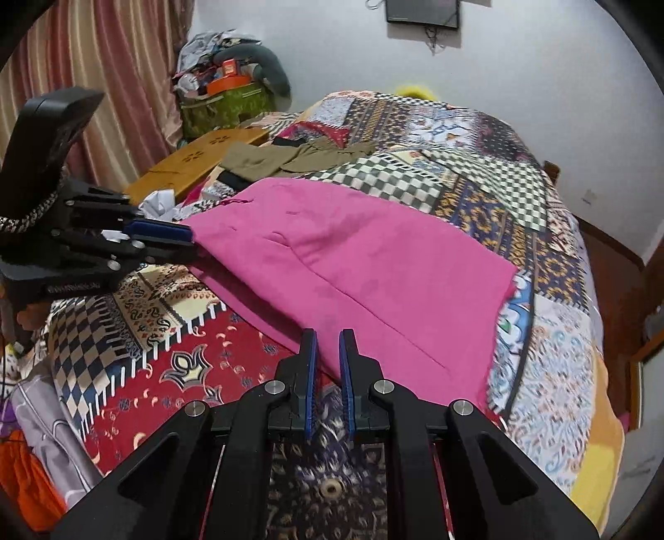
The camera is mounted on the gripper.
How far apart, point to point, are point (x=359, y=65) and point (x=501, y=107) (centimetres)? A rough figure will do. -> 86 cm
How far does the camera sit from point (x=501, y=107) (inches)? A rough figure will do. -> 36 in
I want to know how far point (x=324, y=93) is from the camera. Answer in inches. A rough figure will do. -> 54 in
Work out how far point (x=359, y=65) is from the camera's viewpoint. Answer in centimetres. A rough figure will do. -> 113 cm
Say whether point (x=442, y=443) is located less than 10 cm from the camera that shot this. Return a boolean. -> true
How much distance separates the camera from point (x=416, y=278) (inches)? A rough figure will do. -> 8 in
